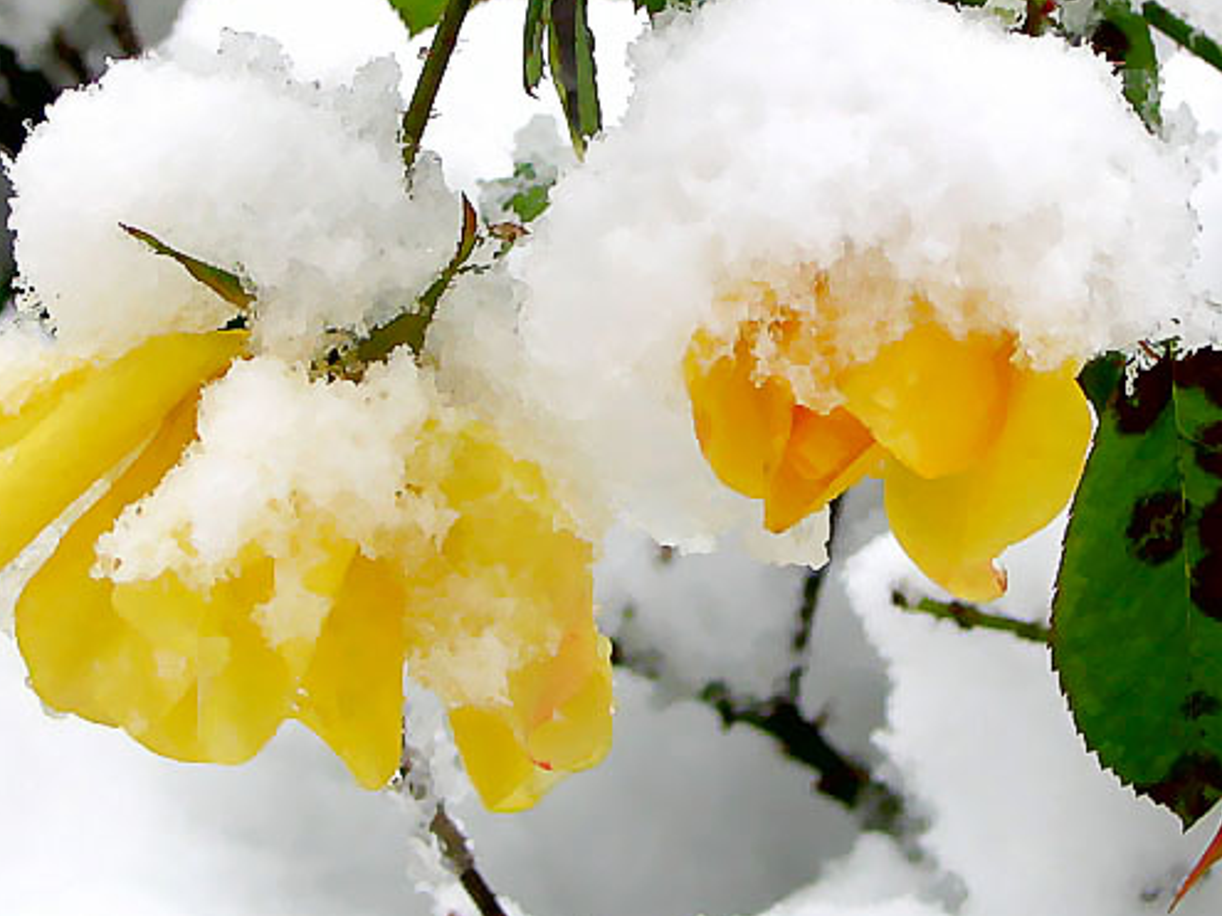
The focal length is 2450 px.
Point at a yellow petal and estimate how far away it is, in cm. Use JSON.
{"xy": [28, 460], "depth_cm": 23.9}
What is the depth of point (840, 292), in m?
0.219
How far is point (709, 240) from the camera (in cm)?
21.8
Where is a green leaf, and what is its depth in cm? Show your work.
Pixel: (1198, 578)
Edges: (1188, 820), (1208, 351)
Apparent span = √((1208 − 1188)² + (820 − 351)²) = 469 px
True span ≈ 5.1 cm
Distance from the camera = focal length × true span / apparent span = 2450 × 5.1 / 469 = 26.6 cm
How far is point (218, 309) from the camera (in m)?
0.250
